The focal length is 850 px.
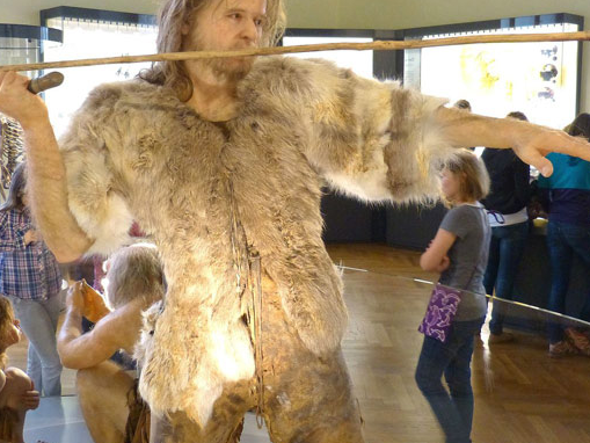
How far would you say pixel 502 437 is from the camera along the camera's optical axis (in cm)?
254

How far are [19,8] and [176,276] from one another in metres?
5.56

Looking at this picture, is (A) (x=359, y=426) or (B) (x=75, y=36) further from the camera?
(B) (x=75, y=36)

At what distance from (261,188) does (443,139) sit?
403 millimetres

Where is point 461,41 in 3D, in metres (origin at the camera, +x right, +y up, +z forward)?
(0.31, 0.34, 1.61)

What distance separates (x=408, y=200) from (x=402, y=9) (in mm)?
6767

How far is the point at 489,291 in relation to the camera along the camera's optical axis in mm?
4430

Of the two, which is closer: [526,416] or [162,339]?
[162,339]

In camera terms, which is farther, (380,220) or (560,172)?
(380,220)

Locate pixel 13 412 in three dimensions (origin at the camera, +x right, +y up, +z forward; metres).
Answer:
(-0.87, -0.59, 2.59)

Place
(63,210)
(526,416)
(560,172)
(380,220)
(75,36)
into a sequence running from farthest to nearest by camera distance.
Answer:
(380,220) > (75,36) > (560,172) > (526,416) > (63,210)

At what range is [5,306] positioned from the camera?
9.06ft

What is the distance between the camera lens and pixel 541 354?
2.43m

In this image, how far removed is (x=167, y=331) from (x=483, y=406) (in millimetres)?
1261

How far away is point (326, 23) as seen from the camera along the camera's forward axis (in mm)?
8832

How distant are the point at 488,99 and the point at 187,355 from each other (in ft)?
19.0

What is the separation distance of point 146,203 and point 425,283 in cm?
135

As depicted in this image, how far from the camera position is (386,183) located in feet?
6.13

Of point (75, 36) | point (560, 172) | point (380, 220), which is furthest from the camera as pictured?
point (380, 220)

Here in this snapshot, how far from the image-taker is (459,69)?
23.8 feet

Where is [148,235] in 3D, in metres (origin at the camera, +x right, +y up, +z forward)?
(-0.32, -0.03, 1.82)

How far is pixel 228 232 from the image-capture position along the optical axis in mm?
1737

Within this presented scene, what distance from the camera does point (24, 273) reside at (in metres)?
2.83
